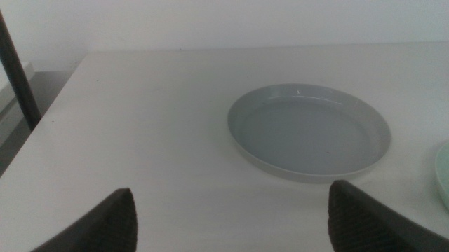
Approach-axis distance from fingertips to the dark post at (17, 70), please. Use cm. 27.8 centimetres
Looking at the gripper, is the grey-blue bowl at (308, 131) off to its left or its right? right
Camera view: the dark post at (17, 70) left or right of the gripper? left
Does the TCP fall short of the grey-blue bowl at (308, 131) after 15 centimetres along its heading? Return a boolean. true
